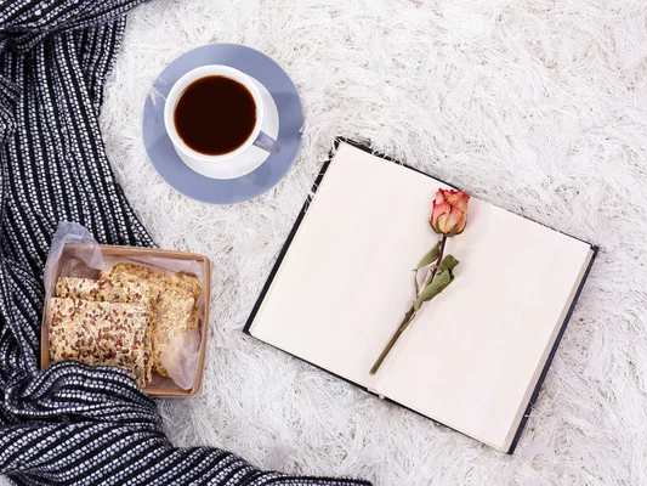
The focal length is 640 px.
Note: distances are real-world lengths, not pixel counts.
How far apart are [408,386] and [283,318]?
0.19m

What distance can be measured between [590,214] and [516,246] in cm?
11

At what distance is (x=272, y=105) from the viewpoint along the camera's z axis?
2.71 ft

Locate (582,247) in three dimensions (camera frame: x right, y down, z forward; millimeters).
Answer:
(335, 6, 834)

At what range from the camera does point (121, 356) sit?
2.61ft

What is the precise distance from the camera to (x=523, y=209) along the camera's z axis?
0.86 metres

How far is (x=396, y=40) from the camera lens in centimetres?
86

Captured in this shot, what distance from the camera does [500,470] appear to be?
0.85 m

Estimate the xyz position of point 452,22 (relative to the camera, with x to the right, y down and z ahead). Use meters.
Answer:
(0.17, -0.29, 0.86)

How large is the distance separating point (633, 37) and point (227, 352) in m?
0.68

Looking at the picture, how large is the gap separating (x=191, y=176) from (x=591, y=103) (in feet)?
1.76

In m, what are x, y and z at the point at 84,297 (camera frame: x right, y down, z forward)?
(-0.30, 0.07, 0.80)

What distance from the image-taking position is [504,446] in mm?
836

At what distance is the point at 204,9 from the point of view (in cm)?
87

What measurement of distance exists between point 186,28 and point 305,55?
165 millimetres

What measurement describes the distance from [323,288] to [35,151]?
0.43 meters

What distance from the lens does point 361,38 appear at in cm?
87

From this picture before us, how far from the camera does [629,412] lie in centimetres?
85
